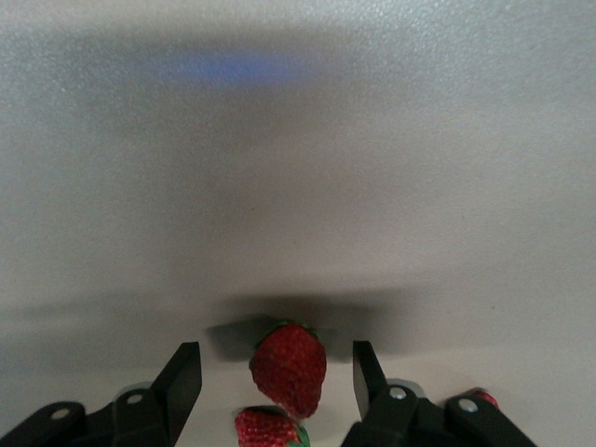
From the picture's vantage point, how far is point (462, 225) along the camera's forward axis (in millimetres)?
135

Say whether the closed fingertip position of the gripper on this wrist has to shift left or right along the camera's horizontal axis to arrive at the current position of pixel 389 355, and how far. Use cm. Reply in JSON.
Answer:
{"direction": "right", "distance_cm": 5.1}

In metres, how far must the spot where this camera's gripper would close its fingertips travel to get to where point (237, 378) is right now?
0.024

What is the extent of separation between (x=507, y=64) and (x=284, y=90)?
0.230 feet

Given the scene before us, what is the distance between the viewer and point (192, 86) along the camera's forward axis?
0.114 metres

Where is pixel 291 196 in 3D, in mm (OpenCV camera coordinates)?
(-3, -10, 130)

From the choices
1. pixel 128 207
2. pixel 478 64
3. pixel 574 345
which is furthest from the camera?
pixel 574 345

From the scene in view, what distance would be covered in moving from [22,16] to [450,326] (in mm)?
188

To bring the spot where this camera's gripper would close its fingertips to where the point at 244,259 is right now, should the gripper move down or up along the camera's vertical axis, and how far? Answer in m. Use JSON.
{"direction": "up", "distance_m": 0.046}

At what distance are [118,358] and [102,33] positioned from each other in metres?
0.134

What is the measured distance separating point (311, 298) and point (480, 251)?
69mm

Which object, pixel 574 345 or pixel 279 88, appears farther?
pixel 574 345

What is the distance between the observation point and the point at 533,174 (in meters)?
0.127

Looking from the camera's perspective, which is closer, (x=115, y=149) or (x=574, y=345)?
(x=115, y=149)

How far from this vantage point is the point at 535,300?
150mm

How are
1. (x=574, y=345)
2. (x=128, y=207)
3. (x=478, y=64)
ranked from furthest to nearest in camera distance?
1. (x=574, y=345)
2. (x=128, y=207)
3. (x=478, y=64)

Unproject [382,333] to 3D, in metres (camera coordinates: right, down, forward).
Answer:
(0.036, 0.048, 0.158)

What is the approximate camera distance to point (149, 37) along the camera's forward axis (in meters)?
0.108

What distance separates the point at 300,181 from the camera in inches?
5.03

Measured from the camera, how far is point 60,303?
0.495ft

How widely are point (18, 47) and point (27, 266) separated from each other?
0.082 m

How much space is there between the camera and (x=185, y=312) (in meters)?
0.153

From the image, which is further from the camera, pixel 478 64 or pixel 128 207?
pixel 128 207

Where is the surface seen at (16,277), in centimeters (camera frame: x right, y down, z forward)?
(-11.6, 2.1, 14.5)

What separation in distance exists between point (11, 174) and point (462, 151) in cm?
15.8

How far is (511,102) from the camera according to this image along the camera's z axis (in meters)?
0.116

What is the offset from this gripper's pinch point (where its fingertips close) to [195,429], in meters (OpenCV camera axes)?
(-0.044, 0.047, 0.022)
